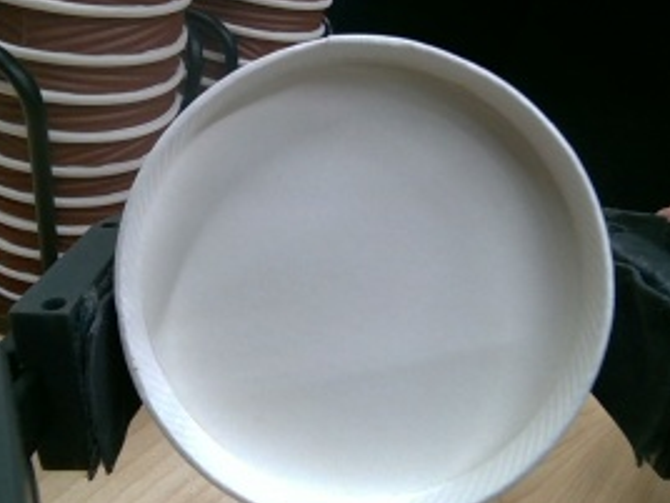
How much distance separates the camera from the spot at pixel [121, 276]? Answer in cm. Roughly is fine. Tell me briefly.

Estimated at 8 cm.

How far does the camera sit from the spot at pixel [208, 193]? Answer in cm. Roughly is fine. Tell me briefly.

About 8 cm.

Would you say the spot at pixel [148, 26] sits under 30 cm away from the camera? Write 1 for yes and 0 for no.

1

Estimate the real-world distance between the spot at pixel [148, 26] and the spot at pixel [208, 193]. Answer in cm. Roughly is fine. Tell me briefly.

They're about 13 cm apart.

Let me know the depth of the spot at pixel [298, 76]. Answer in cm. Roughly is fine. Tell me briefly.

About 8 cm.

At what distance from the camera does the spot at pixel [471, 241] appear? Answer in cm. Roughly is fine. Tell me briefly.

Depth: 9 cm.

